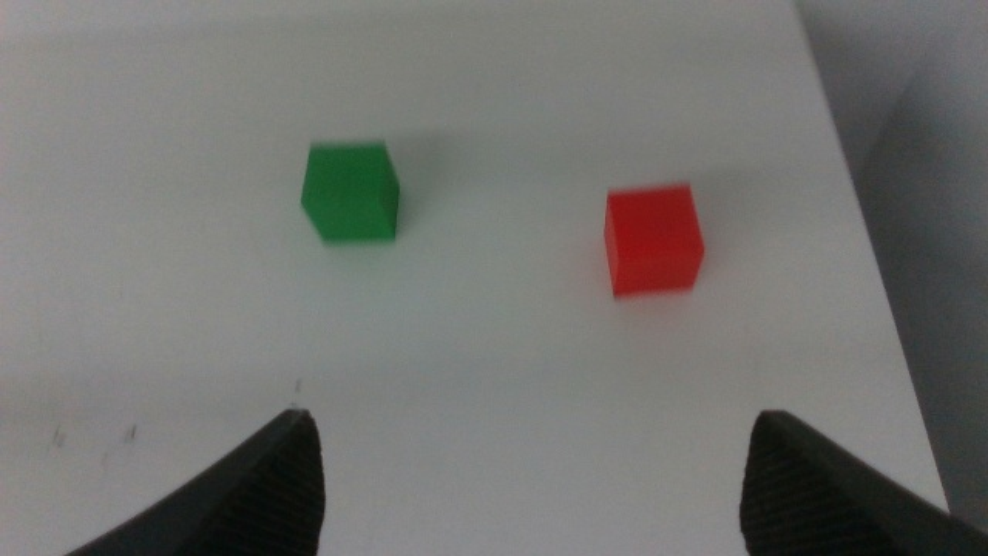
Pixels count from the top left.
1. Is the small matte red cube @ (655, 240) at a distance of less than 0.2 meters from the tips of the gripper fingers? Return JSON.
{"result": false}
